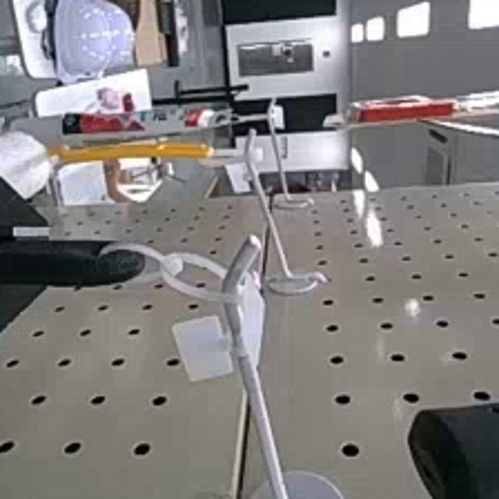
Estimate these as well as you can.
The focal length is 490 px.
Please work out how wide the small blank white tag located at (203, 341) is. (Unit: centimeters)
1.4 cm
